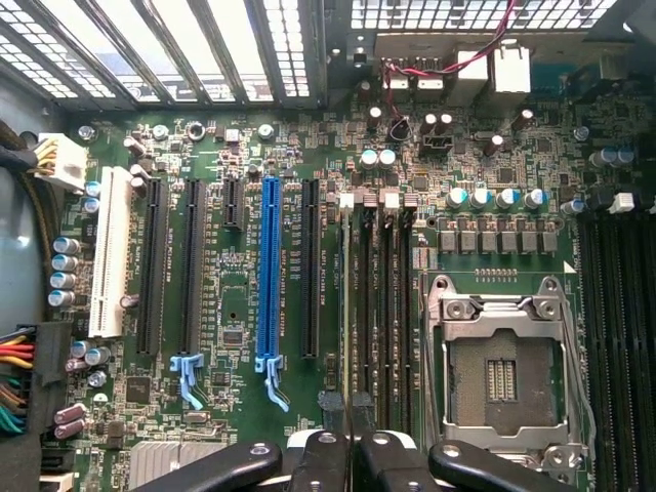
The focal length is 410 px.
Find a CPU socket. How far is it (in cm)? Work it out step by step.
Location: (503, 374)
Endpoints: (435, 382), (579, 372)
Span in the image = sqrt((579 - 435)^2 + (382 - 372)^2) = 144 px
Real span ≈ 7.2 cm
Depth = focal length * real span / span in the image = 410 * 7.2 / 144 = 20.5 cm
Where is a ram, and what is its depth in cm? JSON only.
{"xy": [347, 308], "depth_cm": 20.5}
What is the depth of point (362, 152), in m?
0.218
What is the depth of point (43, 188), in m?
0.206
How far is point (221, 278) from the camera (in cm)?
21.1
